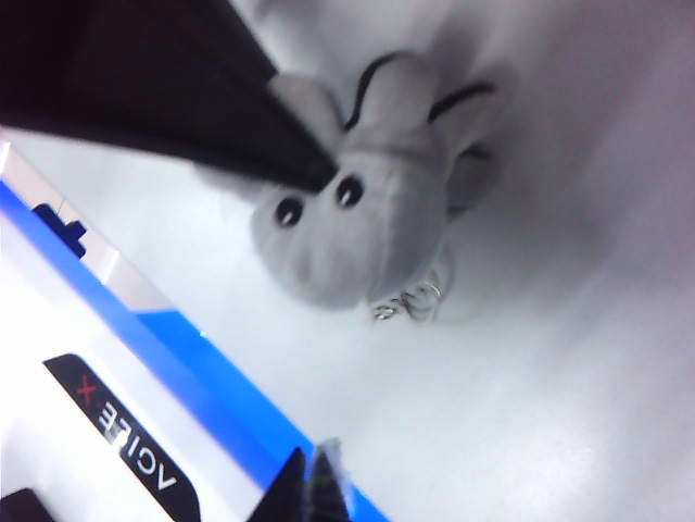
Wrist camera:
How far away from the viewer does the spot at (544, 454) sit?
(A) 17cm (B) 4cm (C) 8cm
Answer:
(A) 17cm
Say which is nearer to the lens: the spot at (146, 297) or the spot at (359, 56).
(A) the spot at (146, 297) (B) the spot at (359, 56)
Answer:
(B) the spot at (359, 56)
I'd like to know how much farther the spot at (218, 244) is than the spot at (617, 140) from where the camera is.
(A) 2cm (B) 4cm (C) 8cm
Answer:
(C) 8cm
